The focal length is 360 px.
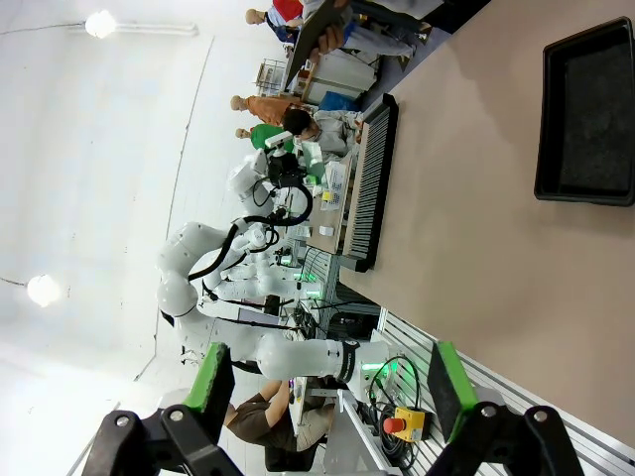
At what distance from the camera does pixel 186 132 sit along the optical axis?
5215 mm

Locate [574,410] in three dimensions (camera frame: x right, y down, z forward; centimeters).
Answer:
(24.8, 15.8, 25.8)

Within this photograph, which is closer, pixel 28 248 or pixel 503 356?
pixel 503 356

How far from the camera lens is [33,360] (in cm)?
366.2

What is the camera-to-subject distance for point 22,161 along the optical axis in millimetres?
4176

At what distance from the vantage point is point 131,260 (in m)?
5.011

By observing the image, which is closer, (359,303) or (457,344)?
(457,344)

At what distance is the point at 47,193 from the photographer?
4.439m

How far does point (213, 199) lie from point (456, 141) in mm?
5188

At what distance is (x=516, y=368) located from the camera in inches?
14.21

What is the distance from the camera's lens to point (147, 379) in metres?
4.271

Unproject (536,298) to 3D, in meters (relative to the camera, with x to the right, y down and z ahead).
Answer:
(0.247, 0.059, 0.354)

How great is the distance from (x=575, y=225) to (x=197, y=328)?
2.969ft

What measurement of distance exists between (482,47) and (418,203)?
33.9cm

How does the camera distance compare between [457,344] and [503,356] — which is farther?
[457,344]

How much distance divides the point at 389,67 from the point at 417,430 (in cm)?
447.1

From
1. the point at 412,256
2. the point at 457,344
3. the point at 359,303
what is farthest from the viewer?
the point at 359,303

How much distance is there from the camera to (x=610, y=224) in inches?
10.21

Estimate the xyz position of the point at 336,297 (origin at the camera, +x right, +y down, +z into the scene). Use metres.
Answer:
(0.102, 0.307, 2.162)

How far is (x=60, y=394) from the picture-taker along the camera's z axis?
314.8cm

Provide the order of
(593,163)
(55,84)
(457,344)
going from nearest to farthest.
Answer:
(593,163)
(457,344)
(55,84)

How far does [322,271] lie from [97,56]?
18.399 feet

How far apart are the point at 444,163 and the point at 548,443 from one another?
611mm
